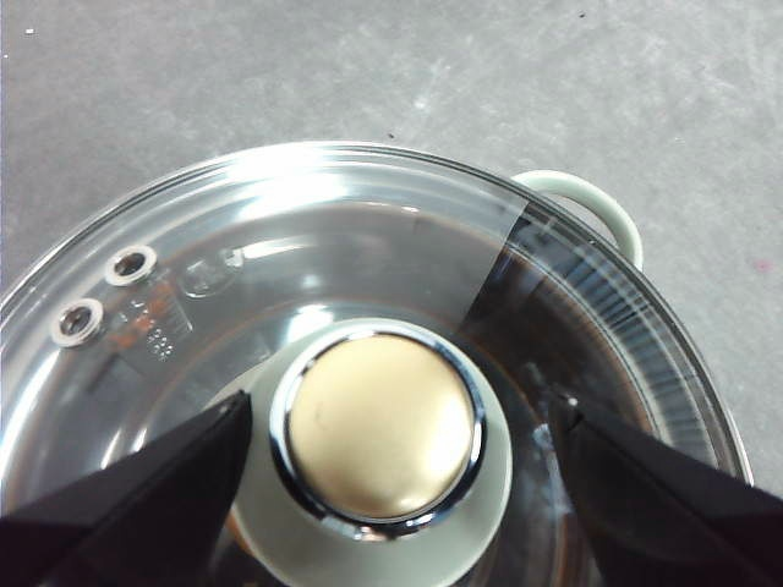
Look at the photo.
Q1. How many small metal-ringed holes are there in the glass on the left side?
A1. Two.

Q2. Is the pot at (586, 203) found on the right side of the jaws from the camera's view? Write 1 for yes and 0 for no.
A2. 1

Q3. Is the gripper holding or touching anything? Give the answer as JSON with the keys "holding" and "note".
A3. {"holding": null, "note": "The two dark fingers are on either side of the lid's round knob, but they don't appear to be closed on it, and I can't tell whether they touch anything."}

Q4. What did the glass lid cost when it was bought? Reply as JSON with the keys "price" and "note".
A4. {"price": null, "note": "The photo doesn't show what the lid cost, so I can't tell."}

